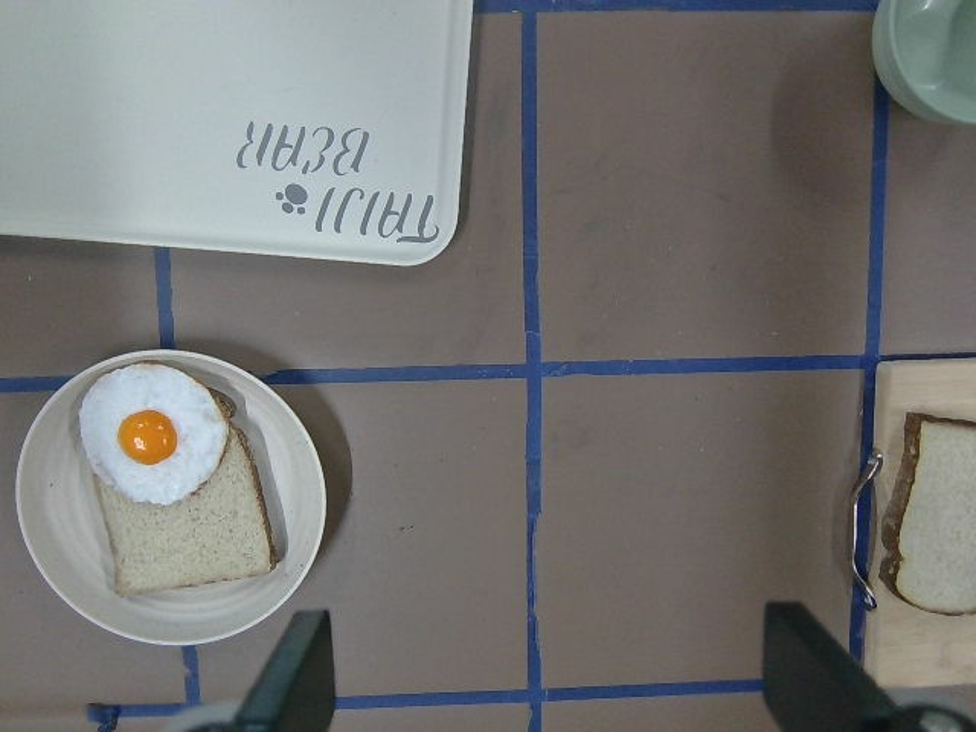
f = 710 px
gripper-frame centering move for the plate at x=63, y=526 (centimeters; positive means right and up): [-30.1, -8.5]
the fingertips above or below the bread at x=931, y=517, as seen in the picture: below
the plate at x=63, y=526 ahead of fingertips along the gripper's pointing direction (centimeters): 30.7
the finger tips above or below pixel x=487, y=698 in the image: above
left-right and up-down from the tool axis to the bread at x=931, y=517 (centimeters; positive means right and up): [28.7, -8.1]
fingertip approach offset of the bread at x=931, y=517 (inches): 12.5
